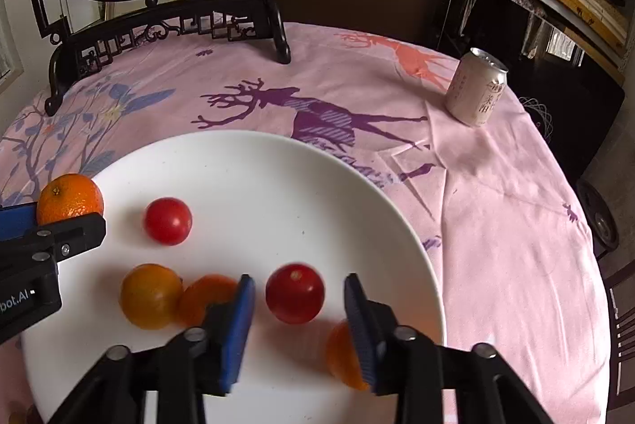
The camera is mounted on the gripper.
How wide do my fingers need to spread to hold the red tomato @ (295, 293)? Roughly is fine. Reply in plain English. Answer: Roughly 3 cm.
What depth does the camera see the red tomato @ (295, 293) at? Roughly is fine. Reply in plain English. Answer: Looks like 12 cm.
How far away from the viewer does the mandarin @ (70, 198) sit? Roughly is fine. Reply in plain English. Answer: It's roughly 11 cm from the lens.
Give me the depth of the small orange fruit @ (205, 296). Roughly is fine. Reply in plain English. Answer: Estimated at 12 cm.
